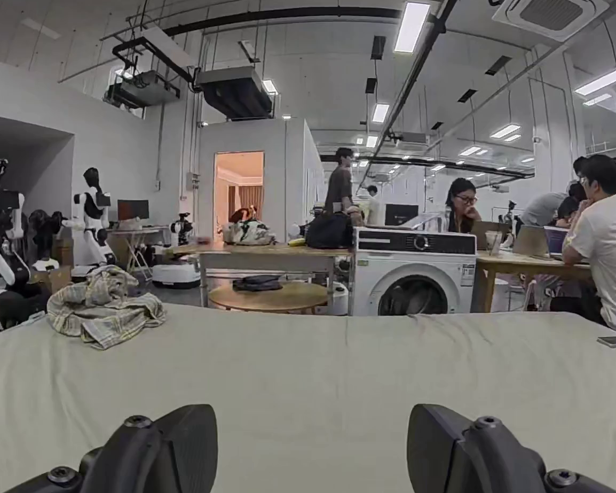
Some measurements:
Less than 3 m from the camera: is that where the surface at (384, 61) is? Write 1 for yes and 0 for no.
0
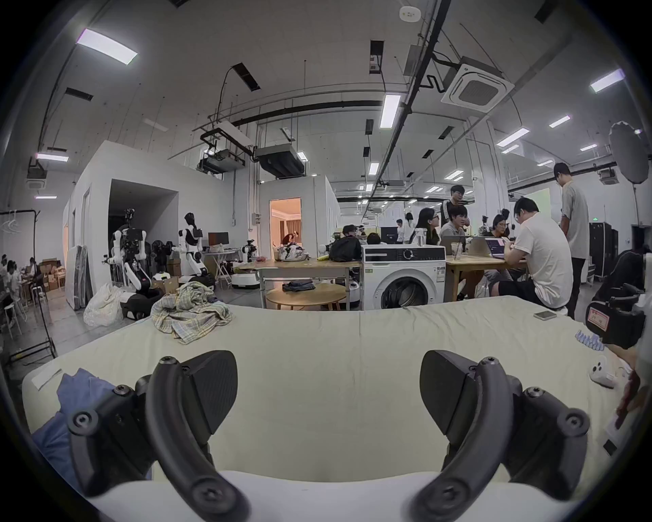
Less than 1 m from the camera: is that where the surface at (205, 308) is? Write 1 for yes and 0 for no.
1
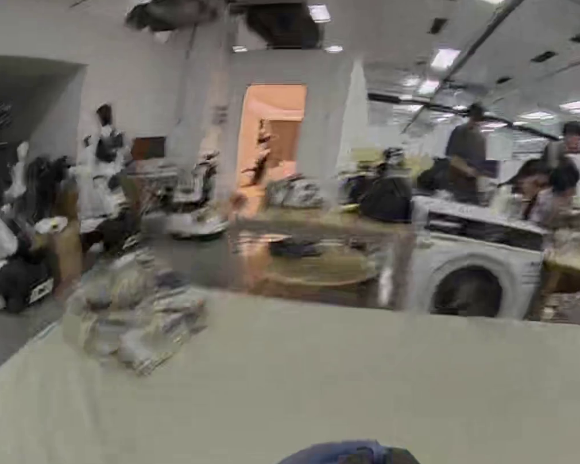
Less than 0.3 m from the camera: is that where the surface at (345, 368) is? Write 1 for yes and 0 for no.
0
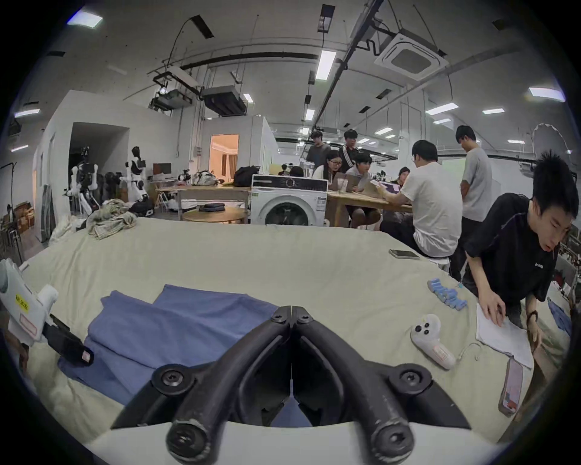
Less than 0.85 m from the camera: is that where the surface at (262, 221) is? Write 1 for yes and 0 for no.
0
